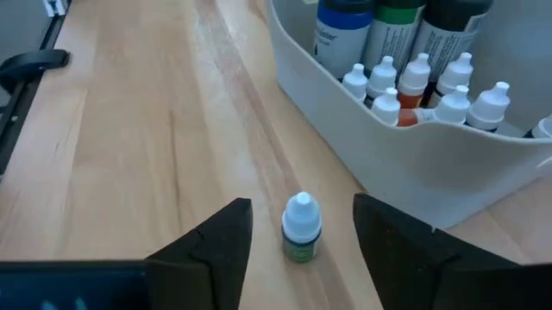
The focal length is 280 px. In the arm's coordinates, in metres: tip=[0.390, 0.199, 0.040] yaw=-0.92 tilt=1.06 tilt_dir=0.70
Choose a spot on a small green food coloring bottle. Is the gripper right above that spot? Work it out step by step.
Small green food coloring bottle: pixel (301, 227)
Spot straight below the gripper: (305, 220)
Offset right in the image ≈ -0.001 m
Offset up in the image ≈ -0.002 m
Image right, in the arm's axes = (cos(yaw), sin(yaw)) = (cos(-0.92), sin(-0.92)) = (0.606, -0.796)
Image up, in the arm's axes = (-sin(yaw), cos(yaw)) = (0.796, 0.606)
Move = offset right * image right + offset up * image up = -0.001 * (0.606, -0.796) + (-0.002) * (0.796, 0.606) = (-0.002, 0.000) m
Target = tip + move = (0.390, 0.199) + (-0.002, 0.000) = (0.388, 0.199) m
Distance to move = sqrt((-0.002)^2 + 0.000^2) = 0.002 m
Lined up (within 0.02 m)? 0.002 < 0.02, so yes
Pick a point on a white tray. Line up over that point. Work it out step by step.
White tray: pixel (414, 164)
Spot straight below the gripper: (305, 220)
Offset right in the image ≈ 0.049 m
Offset up in the image ≈ 0.020 m
Image right, in the arm's axes = (cos(yaw), sin(yaw)) = (cos(-0.92), sin(-0.92)) = (0.606, -0.796)
Image up, in the arm's axes = (-sin(yaw), cos(yaw)) = (0.796, 0.606)
Move = offset right * image right + offset up * image up = 0.049 * (0.606, -0.796) + 0.020 * (0.796, 0.606) = (0.046, -0.027) m
Target = tip + move = (0.390, 0.199) + (0.046, -0.027) = (0.436, 0.172) m
Distance to move = sqrt(0.046^2 + (-0.027)^2) = 0.053 m
Lined up before the move (within 0.02 m)? 0.053 >= 0.02, so no
